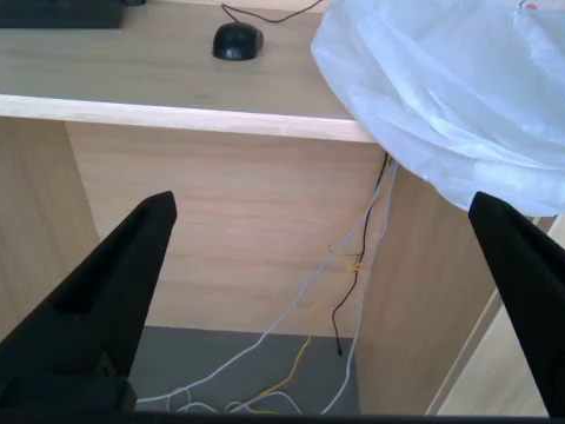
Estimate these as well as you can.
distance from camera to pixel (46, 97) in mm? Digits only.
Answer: 340
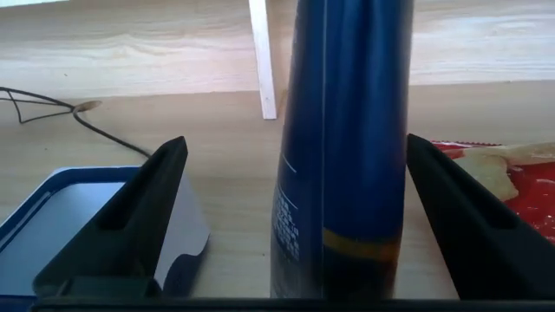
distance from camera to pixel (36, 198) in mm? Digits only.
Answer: 160
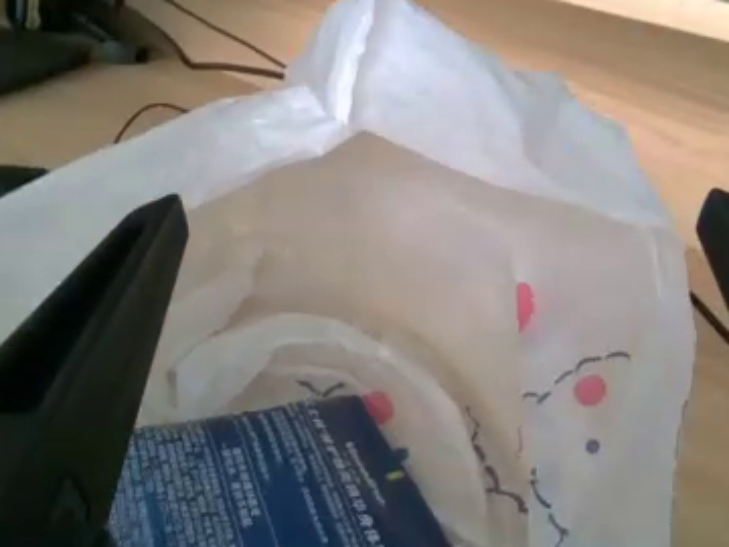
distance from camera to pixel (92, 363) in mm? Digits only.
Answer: 86
